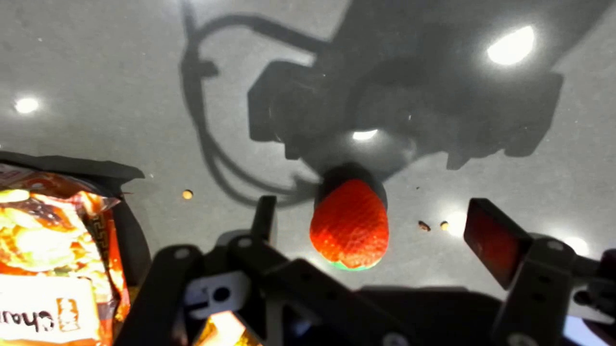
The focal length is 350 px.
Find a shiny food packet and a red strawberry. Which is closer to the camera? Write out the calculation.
Shiny food packet: pixel (44, 240), depth ≈ 20.9 cm
Red strawberry: pixel (351, 226), depth ≈ 18.4 cm
Compare the depths: 18.4 < 20.9
Closer: red strawberry
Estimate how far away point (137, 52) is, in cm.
19.6
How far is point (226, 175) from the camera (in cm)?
22.2
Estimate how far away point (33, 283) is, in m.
0.219
